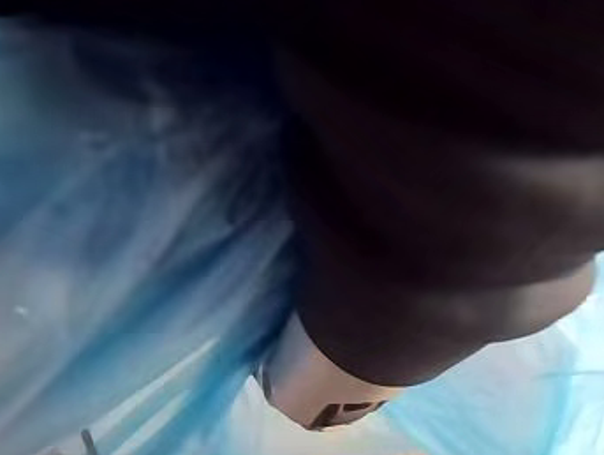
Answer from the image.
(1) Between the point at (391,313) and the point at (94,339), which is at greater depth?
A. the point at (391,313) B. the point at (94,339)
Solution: B
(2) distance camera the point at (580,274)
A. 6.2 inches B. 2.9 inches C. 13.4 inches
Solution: B
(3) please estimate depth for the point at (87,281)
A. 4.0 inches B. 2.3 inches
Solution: A
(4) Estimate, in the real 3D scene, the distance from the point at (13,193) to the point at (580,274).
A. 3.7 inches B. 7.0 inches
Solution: A
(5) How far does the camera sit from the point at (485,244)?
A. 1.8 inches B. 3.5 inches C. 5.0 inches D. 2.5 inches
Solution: D
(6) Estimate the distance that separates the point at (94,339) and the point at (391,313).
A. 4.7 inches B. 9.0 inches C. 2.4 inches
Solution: C
